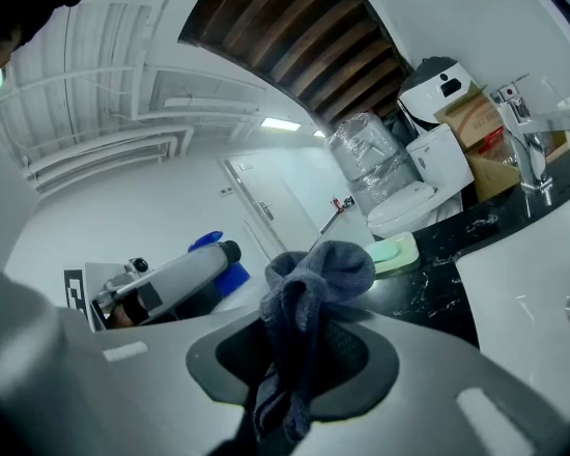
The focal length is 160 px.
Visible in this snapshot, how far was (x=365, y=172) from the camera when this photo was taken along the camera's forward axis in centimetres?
107.1

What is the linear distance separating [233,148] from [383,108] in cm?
238.3

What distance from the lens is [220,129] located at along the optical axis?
2.181 m

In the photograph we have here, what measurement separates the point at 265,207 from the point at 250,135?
1.664m

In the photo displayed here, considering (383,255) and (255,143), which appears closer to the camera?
(383,255)

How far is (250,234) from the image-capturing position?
2.061 meters

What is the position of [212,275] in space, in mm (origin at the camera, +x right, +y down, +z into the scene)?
(-53, 35, 109)

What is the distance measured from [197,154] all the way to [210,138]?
0.473m

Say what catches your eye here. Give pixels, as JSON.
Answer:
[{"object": "grey-blue cloth", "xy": [309, 297]}]

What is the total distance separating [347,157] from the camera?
1.111 metres

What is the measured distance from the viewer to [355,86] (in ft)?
4.309

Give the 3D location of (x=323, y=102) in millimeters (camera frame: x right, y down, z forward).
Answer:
(427, -1461, 1474)

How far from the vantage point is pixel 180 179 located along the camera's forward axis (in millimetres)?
1730

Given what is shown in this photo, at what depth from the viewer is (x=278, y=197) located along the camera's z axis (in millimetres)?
2650

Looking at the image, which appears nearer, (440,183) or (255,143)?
(440,183)

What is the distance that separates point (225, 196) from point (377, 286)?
212.9cm

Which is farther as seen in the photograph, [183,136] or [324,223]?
[324,223]

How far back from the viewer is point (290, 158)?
3.387 metres
